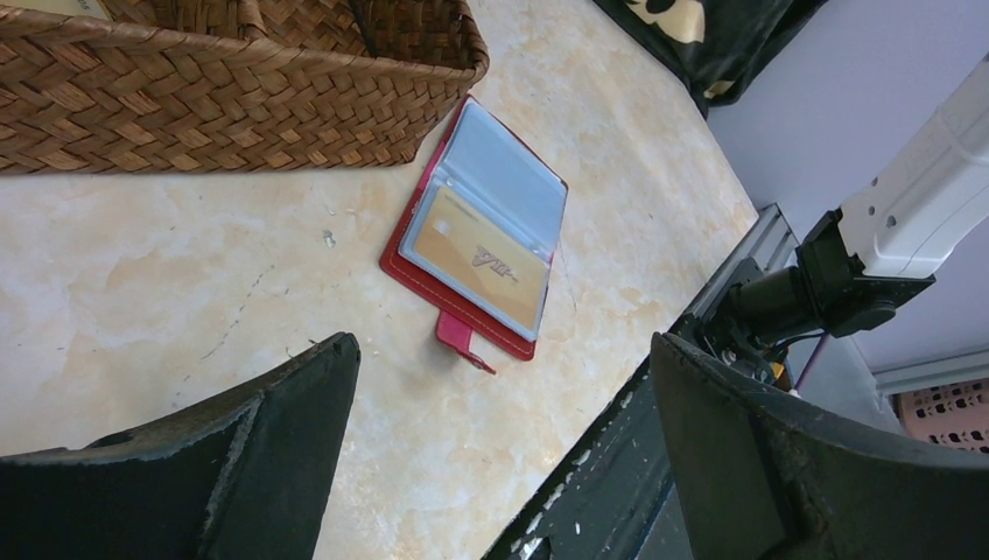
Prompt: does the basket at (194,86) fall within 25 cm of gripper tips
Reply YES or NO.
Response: YES

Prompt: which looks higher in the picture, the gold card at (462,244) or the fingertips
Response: the gold card at (462,244)

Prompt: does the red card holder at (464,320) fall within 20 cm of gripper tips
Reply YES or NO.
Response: YES

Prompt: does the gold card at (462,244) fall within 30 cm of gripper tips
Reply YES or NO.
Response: YES

